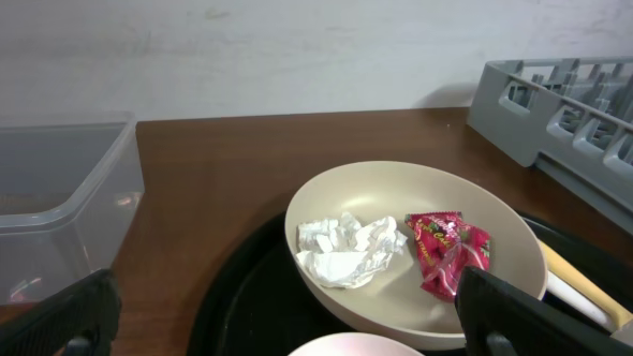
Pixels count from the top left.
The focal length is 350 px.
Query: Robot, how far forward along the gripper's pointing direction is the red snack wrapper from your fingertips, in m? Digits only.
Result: 0.17
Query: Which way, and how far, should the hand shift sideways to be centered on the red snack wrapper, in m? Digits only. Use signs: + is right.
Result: 0.14
